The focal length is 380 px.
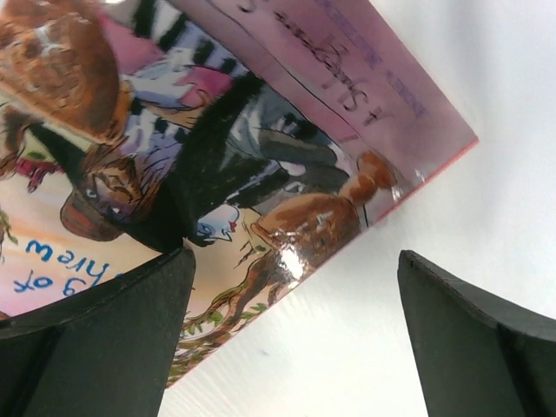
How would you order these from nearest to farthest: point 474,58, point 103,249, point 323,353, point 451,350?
1. point 451,350
2. point 474,58
3. point 103,249
4. point 323,353

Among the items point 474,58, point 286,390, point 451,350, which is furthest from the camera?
point 286,390

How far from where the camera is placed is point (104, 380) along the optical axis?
88 millimetres

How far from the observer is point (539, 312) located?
0.623 feet

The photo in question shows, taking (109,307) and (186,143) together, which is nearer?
(109,307)

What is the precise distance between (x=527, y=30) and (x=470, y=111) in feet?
0.095

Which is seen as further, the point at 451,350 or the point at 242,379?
the point at 242,379

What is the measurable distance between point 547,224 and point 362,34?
0.120m

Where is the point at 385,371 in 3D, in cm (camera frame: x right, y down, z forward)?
(6.3, 9.6, 21.4)

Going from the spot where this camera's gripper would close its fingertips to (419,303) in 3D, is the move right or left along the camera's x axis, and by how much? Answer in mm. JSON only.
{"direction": "right", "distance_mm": 38}

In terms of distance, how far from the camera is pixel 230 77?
0.119 m

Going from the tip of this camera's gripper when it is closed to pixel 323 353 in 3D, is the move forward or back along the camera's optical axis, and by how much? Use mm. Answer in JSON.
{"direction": "forward", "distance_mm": 52}

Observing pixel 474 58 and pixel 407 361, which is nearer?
pixel 474 58

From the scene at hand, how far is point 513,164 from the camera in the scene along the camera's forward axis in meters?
0.139

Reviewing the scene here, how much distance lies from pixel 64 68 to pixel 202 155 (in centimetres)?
4.7

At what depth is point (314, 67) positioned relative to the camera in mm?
118

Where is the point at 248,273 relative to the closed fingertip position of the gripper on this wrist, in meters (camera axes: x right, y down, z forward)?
(-0.019, 0.009, 0.013)

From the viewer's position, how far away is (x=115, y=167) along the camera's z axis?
0.132 m

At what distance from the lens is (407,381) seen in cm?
22.2

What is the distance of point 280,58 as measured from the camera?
0.383 ft

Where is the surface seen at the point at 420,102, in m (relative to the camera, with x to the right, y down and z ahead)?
(0.049, -0.036, 0.125)

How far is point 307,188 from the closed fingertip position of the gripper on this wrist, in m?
0.028

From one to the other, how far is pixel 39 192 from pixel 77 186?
13mm

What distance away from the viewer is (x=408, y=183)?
14.3 centimetres

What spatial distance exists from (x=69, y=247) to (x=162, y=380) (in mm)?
64

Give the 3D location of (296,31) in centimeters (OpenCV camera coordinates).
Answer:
(0.6, -5.3, 11.3)

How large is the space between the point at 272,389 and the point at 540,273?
15.9cm
